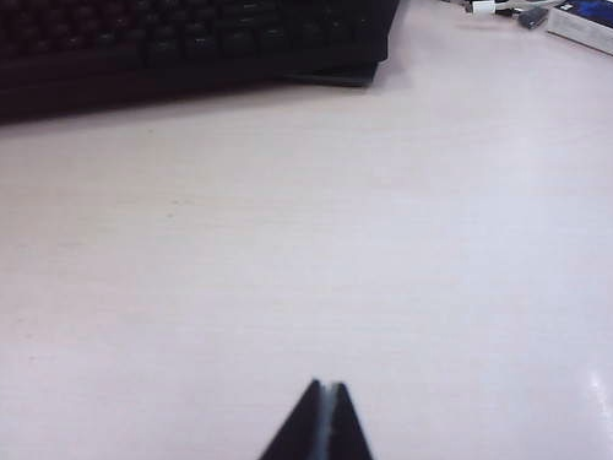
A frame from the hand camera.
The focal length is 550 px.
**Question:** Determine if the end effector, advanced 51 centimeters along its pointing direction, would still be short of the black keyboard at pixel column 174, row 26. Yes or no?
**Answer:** No

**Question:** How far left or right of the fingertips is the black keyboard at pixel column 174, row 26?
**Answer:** Left: 13.7 centimeters

